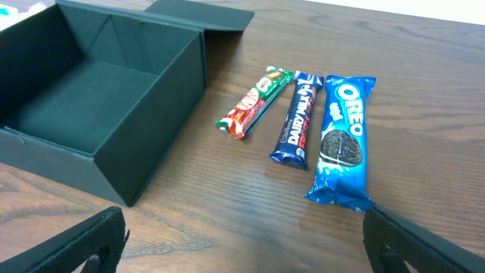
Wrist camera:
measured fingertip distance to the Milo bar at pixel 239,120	174 mm
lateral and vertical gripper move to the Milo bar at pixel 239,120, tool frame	left by 2 mm / down by 23 mm
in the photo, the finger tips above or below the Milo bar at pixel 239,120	below
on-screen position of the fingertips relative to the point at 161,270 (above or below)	above
